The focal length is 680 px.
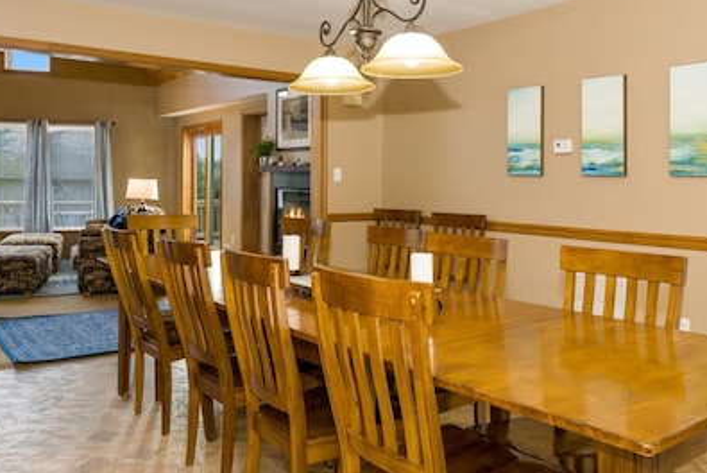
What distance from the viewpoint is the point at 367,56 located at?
2.79 m

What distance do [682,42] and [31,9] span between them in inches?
150

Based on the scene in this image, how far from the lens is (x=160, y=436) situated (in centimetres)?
326

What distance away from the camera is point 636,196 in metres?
3.82

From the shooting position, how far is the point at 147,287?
3.12 meters

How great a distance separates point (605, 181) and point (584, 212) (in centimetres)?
23

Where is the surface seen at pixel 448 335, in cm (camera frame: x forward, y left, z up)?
(204, -29, -30)

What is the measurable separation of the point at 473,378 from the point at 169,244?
4.74ft

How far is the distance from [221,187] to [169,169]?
2.22 meters

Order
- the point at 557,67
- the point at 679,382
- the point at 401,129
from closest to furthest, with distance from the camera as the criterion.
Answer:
the point at 679,382, the point at 557,67, the point at 401,129

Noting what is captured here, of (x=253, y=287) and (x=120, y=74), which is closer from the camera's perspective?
(x=253, y=287)

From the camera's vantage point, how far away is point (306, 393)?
2.44m

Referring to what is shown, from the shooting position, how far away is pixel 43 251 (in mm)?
7964

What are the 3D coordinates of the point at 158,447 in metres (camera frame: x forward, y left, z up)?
(3.13, 0.90, -0.98)

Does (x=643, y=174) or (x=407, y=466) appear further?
(x=643, y=174)

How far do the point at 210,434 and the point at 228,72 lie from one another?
2.86 metres

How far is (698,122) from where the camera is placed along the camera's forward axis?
138 inches

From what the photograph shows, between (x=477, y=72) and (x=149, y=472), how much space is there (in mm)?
3370

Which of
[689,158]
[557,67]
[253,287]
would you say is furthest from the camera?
[557,67]

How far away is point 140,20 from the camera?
4.64m

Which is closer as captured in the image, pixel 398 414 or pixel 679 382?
pixel 679 382

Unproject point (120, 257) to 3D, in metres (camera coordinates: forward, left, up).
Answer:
(3.35, 1.13, -0.10)

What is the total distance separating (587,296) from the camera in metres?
2.49
